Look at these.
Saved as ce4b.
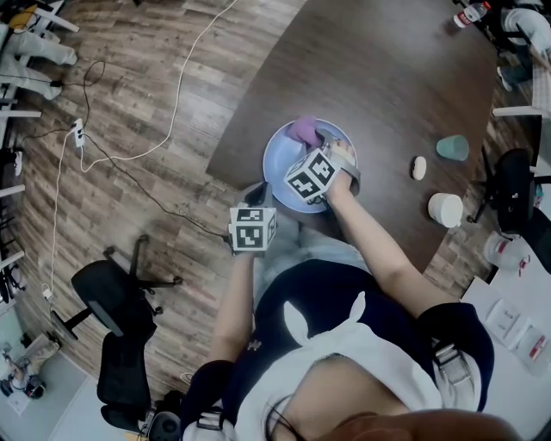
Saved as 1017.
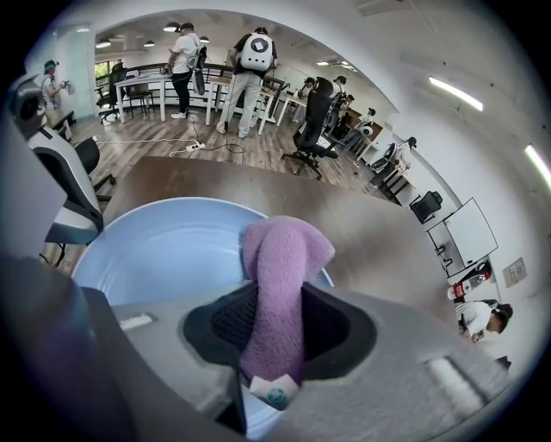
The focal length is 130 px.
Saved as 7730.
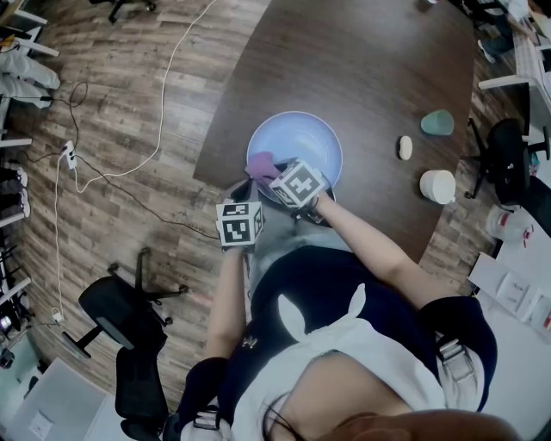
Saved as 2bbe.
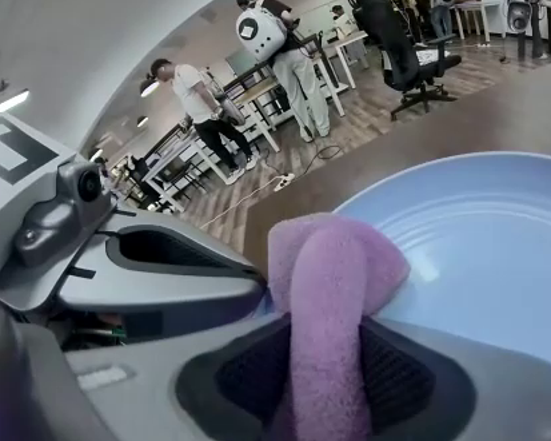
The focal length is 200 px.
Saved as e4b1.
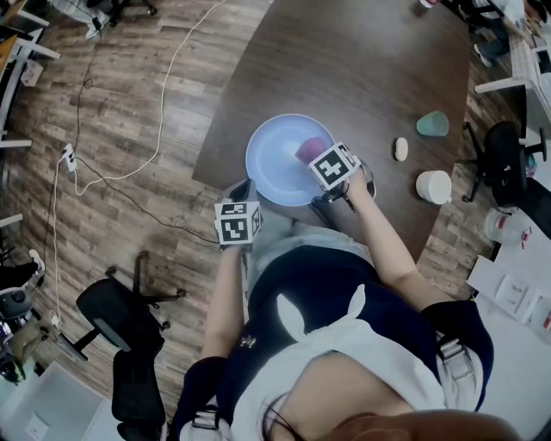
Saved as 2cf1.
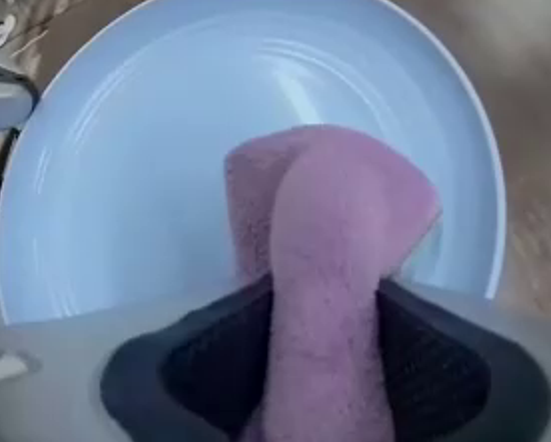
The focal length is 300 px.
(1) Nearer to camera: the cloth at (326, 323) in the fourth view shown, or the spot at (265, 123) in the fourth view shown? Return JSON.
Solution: {"value": "cloth at (326, 323) in the fourth view shown"}
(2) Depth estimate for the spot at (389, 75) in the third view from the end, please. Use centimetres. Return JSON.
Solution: {"value_cm": 122.5}
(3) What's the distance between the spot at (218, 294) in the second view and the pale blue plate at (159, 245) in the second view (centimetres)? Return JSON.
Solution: {"value_cm": 8.9}
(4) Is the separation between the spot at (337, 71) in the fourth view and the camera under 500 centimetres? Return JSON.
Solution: {"value": true}
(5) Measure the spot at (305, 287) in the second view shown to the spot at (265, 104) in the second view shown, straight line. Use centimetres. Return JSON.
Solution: {"value_cm": 363.7}
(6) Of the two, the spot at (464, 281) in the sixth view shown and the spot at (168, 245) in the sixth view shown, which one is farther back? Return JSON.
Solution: {"value": "spot at (168, 245) in the sixth view shown"}
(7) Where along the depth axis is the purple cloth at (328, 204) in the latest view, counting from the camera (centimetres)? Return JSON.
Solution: {"value_cm": 10.3}
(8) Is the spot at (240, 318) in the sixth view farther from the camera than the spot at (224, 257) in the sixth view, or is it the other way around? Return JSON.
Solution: {"value": "spot at (224, 257) in the sixth view"}
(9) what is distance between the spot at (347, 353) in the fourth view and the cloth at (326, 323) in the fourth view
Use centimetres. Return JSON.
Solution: {"value_cm": 1.6}
